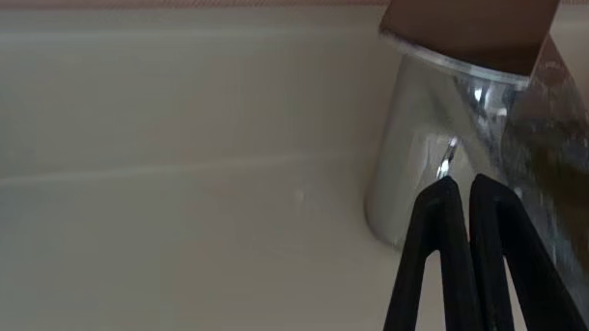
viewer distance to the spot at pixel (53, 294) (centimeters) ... 28.3
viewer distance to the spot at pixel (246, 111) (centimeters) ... 29.6
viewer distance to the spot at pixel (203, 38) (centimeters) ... 26.9
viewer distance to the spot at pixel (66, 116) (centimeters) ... 28.6
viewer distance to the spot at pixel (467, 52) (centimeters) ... 13.4
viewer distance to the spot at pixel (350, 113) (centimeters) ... 30.5
